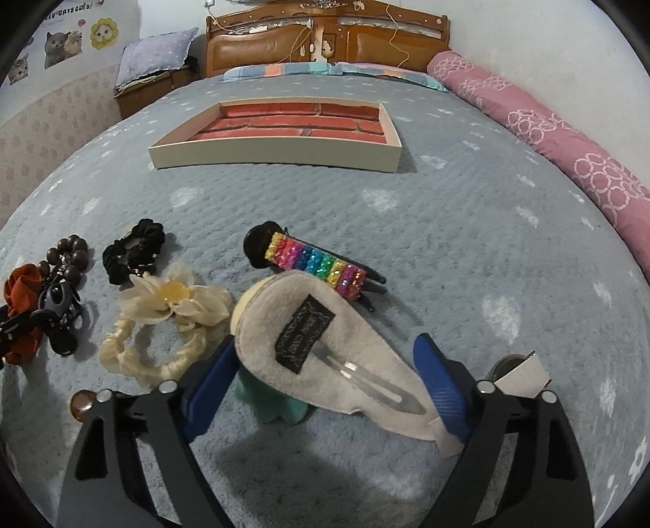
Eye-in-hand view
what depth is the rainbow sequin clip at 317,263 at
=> 13.0cm.
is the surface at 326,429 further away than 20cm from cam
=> No.
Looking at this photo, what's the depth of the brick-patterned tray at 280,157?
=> 26.2cm.
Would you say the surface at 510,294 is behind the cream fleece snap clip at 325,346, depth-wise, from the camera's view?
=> Yes.
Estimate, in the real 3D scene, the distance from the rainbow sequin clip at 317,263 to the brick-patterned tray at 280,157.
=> 18.6cm.
